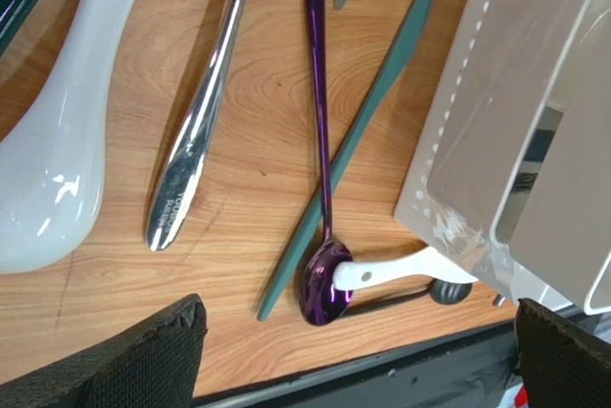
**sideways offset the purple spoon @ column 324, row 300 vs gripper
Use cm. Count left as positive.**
2.0

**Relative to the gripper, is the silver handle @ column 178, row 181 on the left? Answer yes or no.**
Yes

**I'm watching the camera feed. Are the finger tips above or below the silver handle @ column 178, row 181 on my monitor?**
Below

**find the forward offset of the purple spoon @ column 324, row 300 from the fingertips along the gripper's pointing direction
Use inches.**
3.4

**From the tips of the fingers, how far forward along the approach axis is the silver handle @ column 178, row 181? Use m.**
0.073

